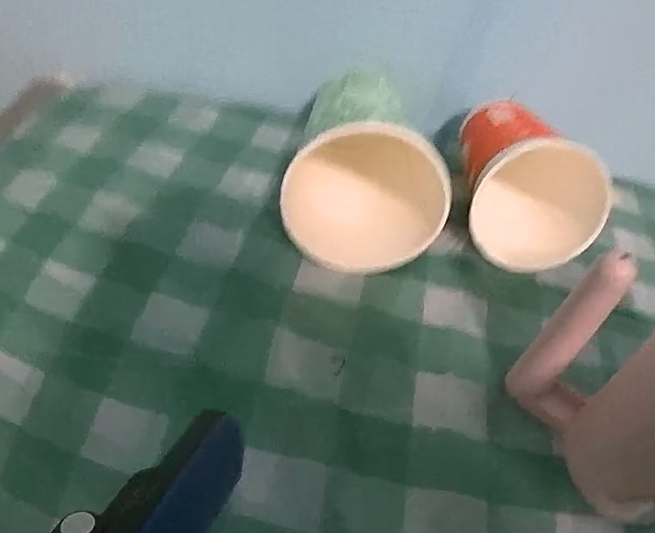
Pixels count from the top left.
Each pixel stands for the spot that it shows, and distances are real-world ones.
distance point (346, 401) and point (387, 438)
Tell me briefly.
Answer: They're about 25 mm apart.
distance point (184, 507) and point (647, 35)
Tell me briefly.
Answer: They're about 408 mm apart.
distance point (82, 70) and point (190, 166)
Tell me briefly.
Answer: They're about 178 mm apart.
What's the distance from my viewpoint to point (184, 507)? Tell me briefly.
Answer: Depth: 85 mm.
How far is point (346, 401) from me, looking through this camera? Tell me briefly.
Answer: Maybe 233 mm.
Point (82, 70) — depth? Tell me briefly.
Answer: Its depth is about 402 mm.
Give me the range from the camera to point (647, 35). Tell me briefly.
Answer: Point (647, 35) sits about 311 mm away.
